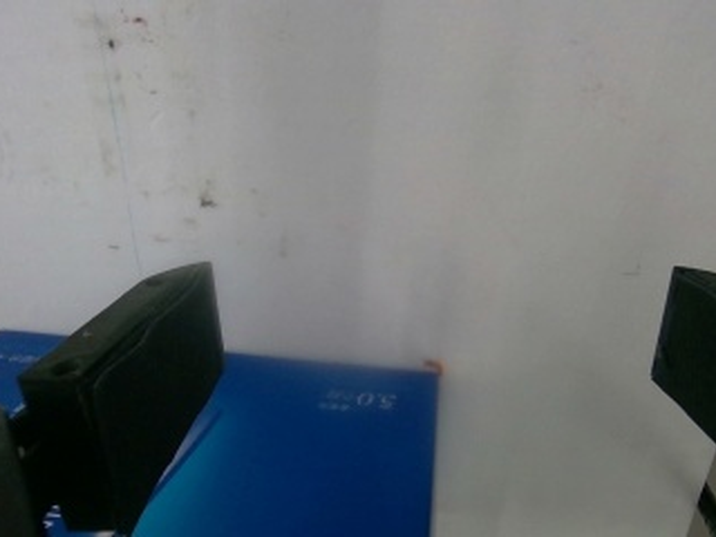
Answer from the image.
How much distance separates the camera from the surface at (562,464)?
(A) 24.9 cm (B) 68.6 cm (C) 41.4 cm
A
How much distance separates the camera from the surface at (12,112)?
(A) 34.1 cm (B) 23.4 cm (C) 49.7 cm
B
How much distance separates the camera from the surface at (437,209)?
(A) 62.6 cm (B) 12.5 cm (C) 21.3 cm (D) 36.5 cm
C
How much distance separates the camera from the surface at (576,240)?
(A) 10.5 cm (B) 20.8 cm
B
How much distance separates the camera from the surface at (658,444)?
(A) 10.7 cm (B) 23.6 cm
B
